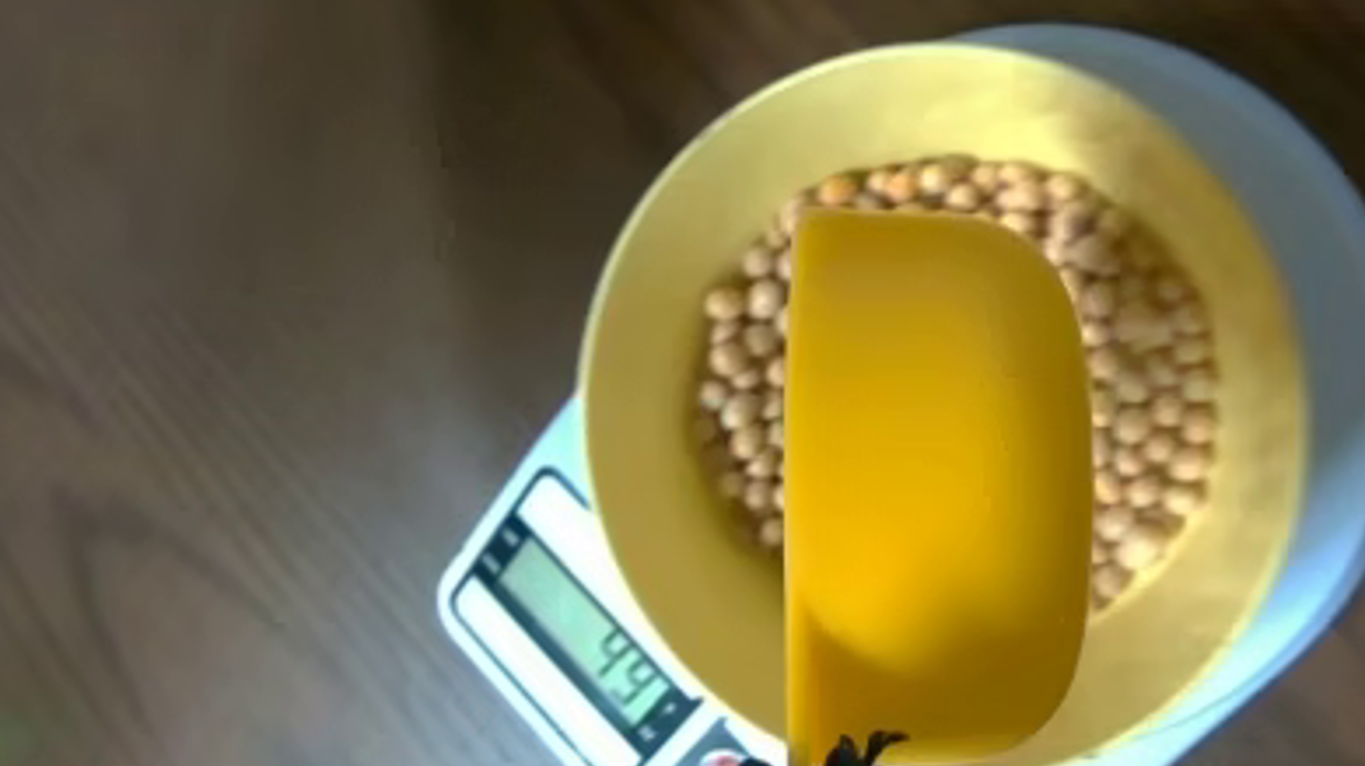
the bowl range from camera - 19.0 cm
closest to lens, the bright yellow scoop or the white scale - The bright yellow scoop
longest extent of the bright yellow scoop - 5.7 cm
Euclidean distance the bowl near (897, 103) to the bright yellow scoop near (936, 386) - 9.4 cm
